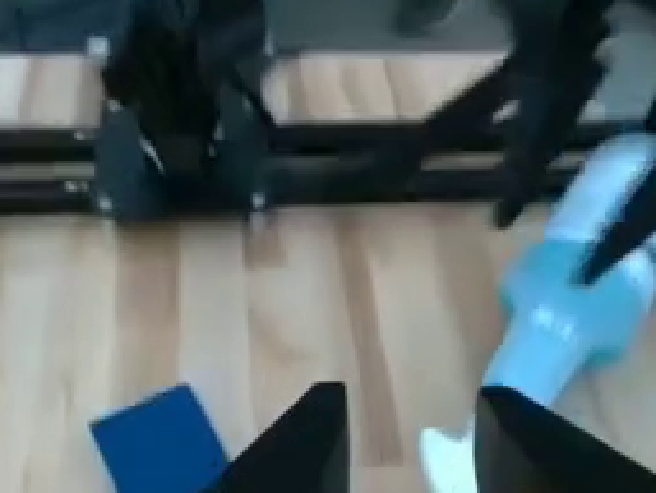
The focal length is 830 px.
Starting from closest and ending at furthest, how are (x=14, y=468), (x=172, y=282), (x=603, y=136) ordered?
(x=14, y=468), (x=172, y=282), (x=603, y=136)

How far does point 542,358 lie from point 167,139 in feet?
0.96

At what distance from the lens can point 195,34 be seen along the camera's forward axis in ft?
1.65

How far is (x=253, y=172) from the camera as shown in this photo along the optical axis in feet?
1.99

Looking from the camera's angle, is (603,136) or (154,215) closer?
(154,215)

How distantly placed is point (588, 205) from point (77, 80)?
0.43 m

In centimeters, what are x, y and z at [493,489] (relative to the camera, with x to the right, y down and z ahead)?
(1.9, 2.8, 9.3)

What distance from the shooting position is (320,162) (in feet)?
2.06

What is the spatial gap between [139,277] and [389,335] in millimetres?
177

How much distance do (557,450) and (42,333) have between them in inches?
19.73

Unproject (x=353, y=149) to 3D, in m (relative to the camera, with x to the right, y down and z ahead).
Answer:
(0.020, -0.074, 0.641)

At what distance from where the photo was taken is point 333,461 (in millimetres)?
83

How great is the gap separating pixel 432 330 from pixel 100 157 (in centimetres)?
27.3

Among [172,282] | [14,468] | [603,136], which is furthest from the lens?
[603,136]

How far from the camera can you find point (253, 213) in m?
0.61

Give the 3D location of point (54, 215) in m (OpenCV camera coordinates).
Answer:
(-0.199, -0.022, 0.607)

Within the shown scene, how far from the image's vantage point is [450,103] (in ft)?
1.91

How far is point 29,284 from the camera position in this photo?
0.56m

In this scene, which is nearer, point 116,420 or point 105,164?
point 116,420

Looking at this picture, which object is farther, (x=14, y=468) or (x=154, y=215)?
(x=154, y=215)

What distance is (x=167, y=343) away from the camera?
1.759 ft

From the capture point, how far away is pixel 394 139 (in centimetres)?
61.1

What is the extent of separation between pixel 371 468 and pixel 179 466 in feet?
0.36
